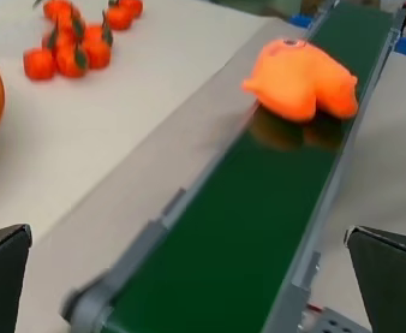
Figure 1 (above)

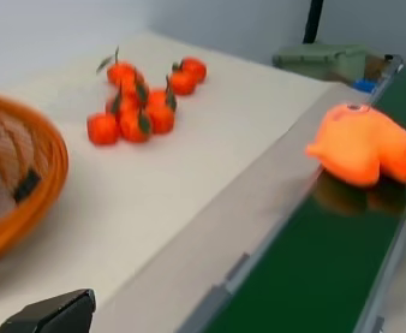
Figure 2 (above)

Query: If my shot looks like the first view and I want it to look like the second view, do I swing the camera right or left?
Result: Left
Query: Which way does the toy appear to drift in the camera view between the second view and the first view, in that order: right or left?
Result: Left
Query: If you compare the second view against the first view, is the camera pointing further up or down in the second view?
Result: Up
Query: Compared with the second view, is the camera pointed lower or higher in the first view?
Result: Lower
